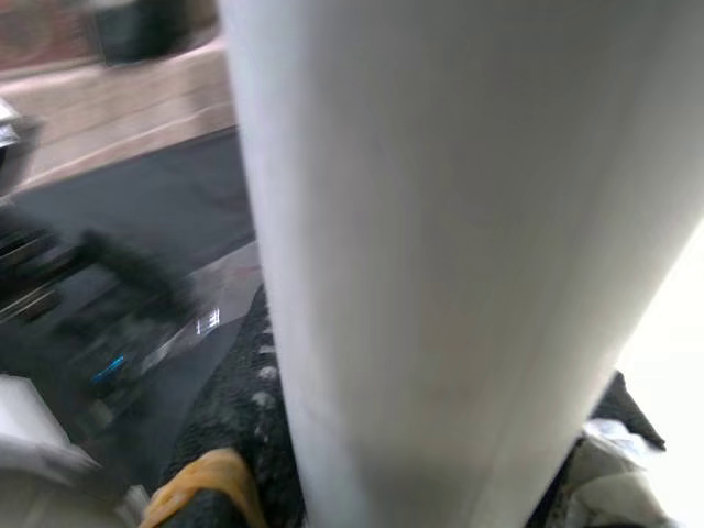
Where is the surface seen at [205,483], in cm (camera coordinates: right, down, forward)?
(-1.9, 2.9, 5.7)

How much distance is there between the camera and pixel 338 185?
4.8 cm

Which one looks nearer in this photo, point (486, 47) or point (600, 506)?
point (486, 47)

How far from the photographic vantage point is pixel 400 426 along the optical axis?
0.199ft

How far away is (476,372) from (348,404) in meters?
0.018

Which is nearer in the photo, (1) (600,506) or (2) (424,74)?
(2) (424,74)

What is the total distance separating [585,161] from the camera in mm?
43

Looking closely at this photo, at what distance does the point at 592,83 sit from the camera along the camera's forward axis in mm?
40

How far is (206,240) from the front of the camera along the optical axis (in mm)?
351

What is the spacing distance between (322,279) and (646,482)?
2.09 inches

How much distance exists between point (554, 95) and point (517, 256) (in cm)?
1.6

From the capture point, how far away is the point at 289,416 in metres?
0.067

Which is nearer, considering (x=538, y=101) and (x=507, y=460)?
(x=538, y=101)

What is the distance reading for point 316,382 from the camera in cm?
6.2

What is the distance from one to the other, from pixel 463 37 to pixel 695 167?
27 mm

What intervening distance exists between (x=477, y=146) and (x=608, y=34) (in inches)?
0.54

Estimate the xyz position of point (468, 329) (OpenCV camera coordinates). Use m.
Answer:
(0.014, 0.009, 0.052)

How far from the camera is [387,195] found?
0.047 m

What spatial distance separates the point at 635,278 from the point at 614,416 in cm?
2.9

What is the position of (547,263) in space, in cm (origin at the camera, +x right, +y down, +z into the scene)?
(2.1, 0.1, 4.8)

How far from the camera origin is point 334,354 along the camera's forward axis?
59 mm
